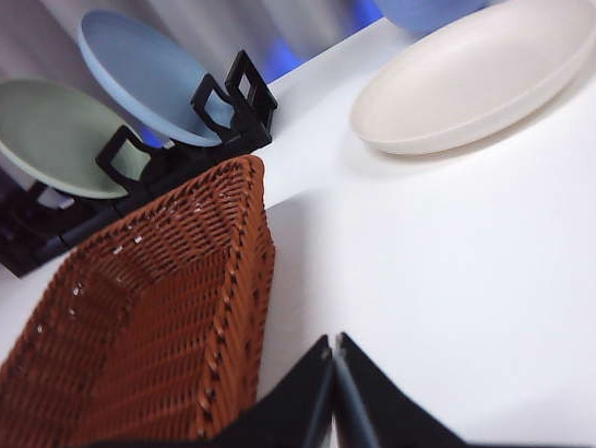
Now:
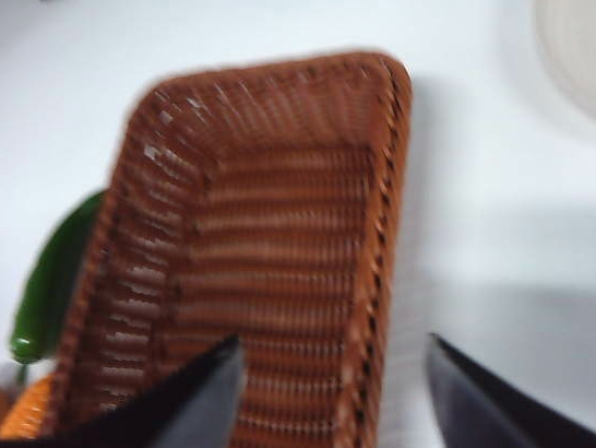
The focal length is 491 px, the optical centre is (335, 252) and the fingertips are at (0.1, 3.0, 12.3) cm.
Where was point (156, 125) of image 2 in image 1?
[81, 269]
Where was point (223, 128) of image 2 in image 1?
[138, 263]
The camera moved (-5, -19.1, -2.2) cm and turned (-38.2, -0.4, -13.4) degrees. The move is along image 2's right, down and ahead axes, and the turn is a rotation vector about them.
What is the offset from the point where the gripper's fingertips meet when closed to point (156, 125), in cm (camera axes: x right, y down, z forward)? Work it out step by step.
Same point in image 1: (81, 269)
Lens distortion: small
Without the rotation = (81, 269) rotated by (38.2, 0.4, 13.4) degrees = (62, -191)
Shift in y = -191 - 125 = -316 px
Pixels from centre = -191 - 252 = -443 px
Depth = (focal length * move down - pixels from centre * move ahead) / shift = (491 * (-19.1) - (-443) * (-2.2)) / (-316) = (-9378.1 - 974.6) / (-316) = -10352.7 / (-316) = 32.8 cm
Right of the camera = (x - centre x) * depth / focal length = (156 - 335) * 32.8 / 491 = -12.0 cm
Down from the camera = (y - centre y) * depth / focal length = (125 - 252) * 32.8 / 491 = -8.5 cm
Offset = (right, down, depth) - fingertips = (-12.0, -8.5, 32.8) - (0.1, 3.0, 12.3) = (-12.1, -11.5, 20.5) cm
Is that point where the fingertips would close? no
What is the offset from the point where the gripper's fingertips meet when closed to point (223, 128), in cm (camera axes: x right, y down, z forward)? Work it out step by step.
Same point in image 1: (138, 263)
Lens distortion: small
Without the rotation = (138, 263) rotated by (38.2, 0.4, 13.4) degrees = (135, -181)
Shift in y = -181 - 128 = -309 px
Pixels from centre = -181 - 252 = -433 px
Depth = (focal length * move down - pixels from centre * move ahead) / shift = (491 * (-19.1) - (-433) * (-2.2)) / (-309) = (-9378.1 - 952.6) / (-309) = -10330.7 / (-309) = 33.4 cm
Right of the camera = (x - centre x) * depth / focal length = (223 - 335) * 33.4 / 491 = -7.6 cm
Down from the camera = (y - centre y) * depth / focal length = (128 - 252) * 33.4 / 491 = -8.4 cm
Offset = (right, down, depth) - fingertips = (-7.6, -8.4, 33.4) - (0.1, 3.0, 12.3) = (-7.7, -11.4, 21.1) cm
Is that point where the fingertips would close? no
